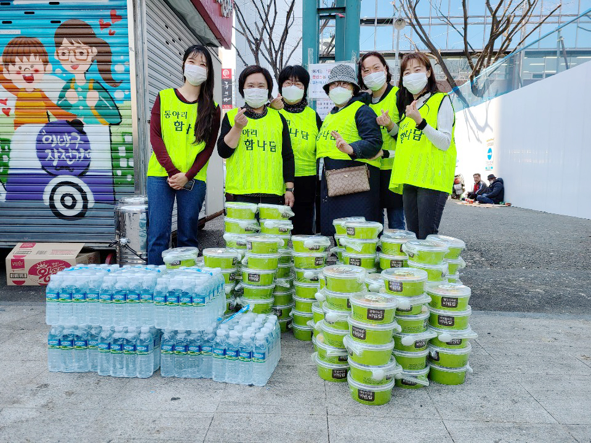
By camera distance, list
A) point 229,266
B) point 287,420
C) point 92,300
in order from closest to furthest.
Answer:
point 287,420 < point 92,300 < point 229,266

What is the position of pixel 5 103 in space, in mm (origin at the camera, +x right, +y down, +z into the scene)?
(-3344, -1361, 5039)

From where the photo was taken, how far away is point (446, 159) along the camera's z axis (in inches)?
135

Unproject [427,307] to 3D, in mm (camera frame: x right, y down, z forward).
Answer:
(856, 561, 2830)

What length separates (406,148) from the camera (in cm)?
354

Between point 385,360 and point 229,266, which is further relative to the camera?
point 229,266

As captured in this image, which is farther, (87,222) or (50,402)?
(87,222)

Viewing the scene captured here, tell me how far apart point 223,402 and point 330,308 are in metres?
0.87

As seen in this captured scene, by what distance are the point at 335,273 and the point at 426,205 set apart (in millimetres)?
1107

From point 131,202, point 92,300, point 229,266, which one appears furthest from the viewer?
point 131,202

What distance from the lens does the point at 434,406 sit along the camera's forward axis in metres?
2.48

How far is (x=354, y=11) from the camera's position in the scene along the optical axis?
6.27m

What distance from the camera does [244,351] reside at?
8.65 ft

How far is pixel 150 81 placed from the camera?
17.0 ft

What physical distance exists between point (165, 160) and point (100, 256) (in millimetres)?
2162

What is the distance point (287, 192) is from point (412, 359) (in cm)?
184

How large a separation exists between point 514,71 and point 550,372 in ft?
48.9

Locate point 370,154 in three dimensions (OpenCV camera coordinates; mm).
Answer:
(626, -554, 3621)

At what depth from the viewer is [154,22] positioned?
17.3 ft

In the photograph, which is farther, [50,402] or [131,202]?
[131,202]

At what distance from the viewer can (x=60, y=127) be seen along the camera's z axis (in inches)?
198

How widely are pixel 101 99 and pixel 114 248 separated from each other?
1.71 meters

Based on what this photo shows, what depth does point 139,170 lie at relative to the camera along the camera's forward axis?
5.07 m
